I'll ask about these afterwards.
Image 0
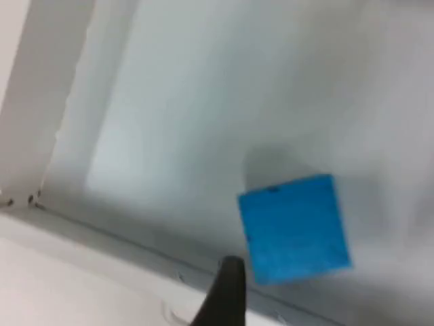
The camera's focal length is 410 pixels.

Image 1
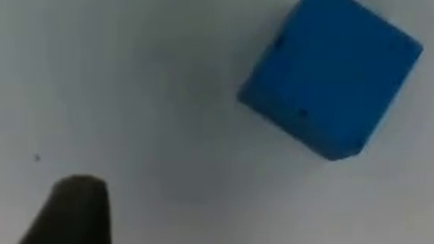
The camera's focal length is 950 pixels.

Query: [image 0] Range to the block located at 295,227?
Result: approximately 21.2cm
